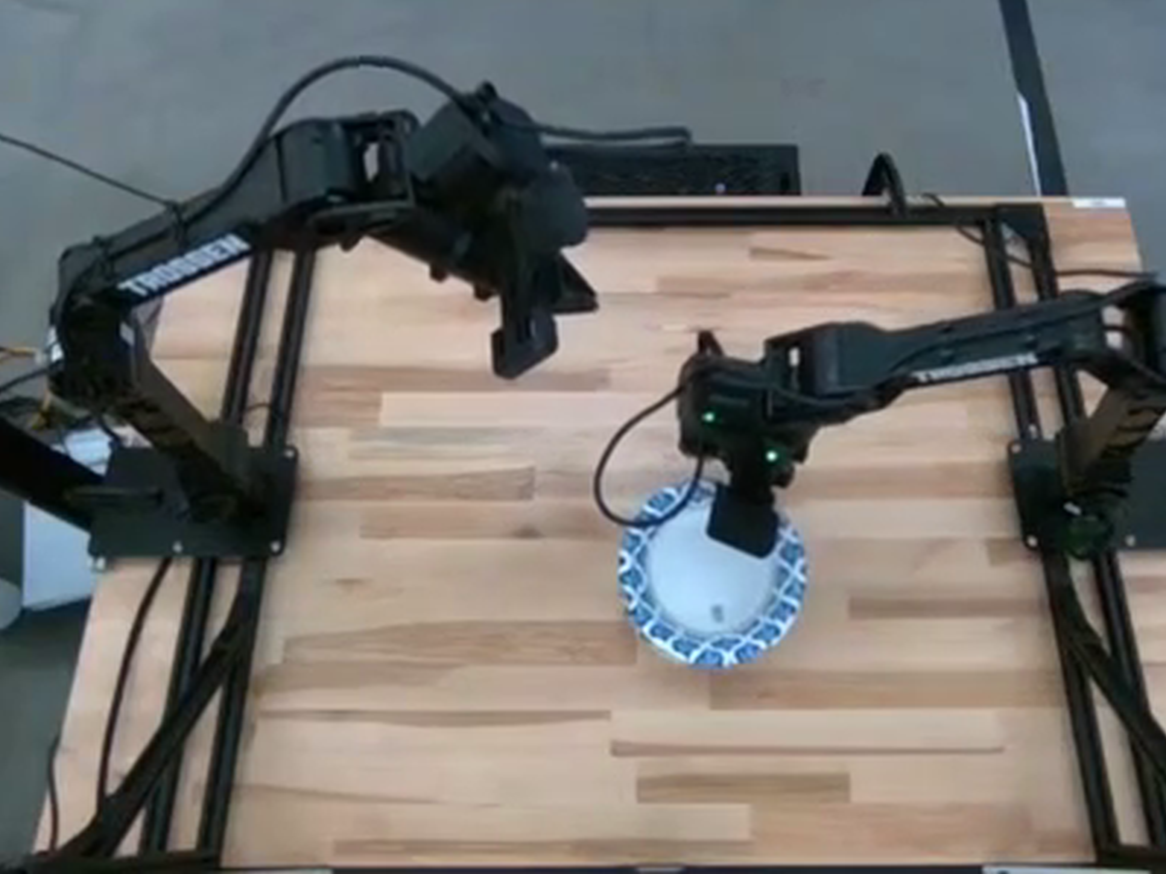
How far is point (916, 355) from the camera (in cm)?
71.6
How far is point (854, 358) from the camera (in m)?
0.735
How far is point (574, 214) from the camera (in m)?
0.651
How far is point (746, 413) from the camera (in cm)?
79.3
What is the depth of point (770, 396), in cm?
77.6
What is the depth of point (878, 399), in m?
0.742
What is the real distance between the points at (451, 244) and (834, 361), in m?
0.311
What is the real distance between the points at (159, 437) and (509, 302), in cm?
35.8
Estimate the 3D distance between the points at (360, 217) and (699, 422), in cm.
39.5
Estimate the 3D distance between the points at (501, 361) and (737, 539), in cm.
29.6
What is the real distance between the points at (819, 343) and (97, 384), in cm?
54.0
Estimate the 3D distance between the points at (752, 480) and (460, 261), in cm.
36.2
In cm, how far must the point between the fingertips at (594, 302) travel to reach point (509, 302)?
10.3
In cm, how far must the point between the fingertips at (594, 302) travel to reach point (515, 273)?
10.3
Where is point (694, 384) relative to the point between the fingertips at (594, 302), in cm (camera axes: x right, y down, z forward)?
8.4, 6.9, 2.2
